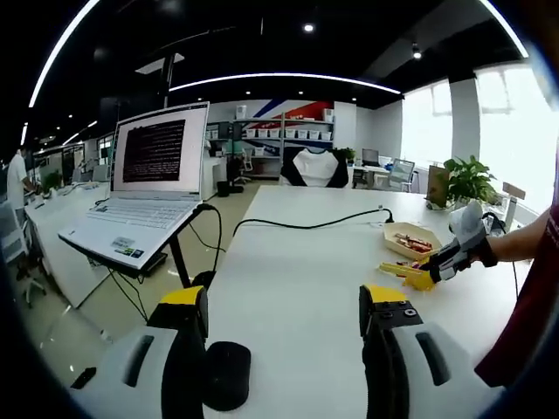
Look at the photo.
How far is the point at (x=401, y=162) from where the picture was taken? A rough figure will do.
Approximately 249 cm

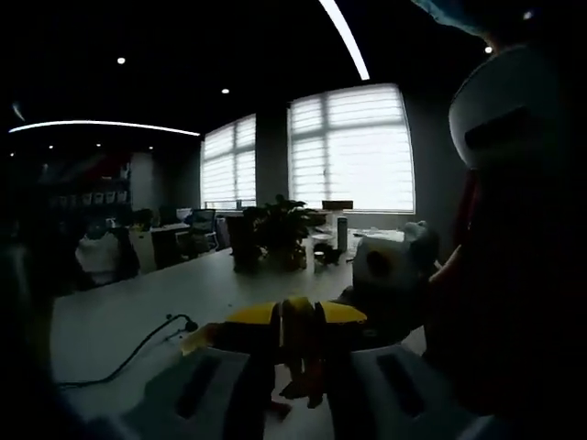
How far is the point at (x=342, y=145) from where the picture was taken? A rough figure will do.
Approximately 238 cm

